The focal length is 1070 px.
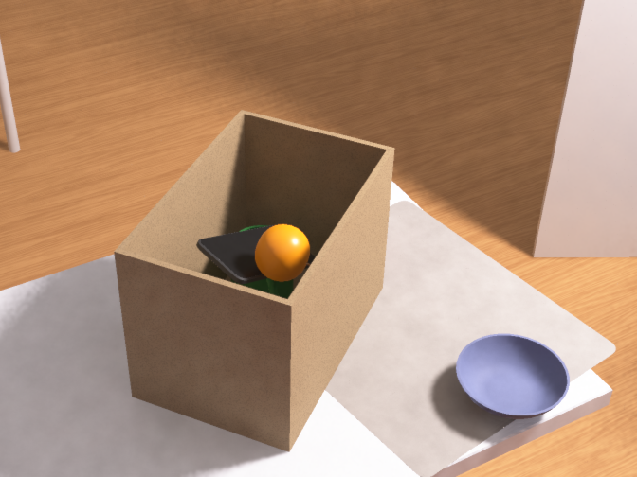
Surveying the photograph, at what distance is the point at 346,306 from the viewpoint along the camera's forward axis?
1.24 metres

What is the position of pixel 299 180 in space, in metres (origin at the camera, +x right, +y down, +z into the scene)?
(-0.024, -0.073, 1.335)

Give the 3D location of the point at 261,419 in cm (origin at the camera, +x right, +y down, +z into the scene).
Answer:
(-6.3, 19.8, 116.5)

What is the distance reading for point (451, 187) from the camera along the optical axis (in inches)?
102.96

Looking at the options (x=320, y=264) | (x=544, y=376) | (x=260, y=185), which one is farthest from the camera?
(x=260, y=185)

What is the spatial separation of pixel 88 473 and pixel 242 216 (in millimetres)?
403

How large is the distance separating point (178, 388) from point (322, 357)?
6.49 inches

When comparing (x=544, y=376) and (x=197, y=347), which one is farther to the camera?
(x=544, y=376)

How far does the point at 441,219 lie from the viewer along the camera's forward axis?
8.260ft

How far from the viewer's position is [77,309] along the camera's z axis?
134.8 centimetres

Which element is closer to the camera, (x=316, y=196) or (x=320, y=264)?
(x=320, y=264)

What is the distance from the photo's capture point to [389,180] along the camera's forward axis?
1.27 m

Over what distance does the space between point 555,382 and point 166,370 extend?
0.45 metres

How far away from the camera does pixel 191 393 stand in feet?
3.90

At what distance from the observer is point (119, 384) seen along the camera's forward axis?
4.104 ft

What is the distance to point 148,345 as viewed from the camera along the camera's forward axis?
3.830ft

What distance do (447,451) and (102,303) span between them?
478mm
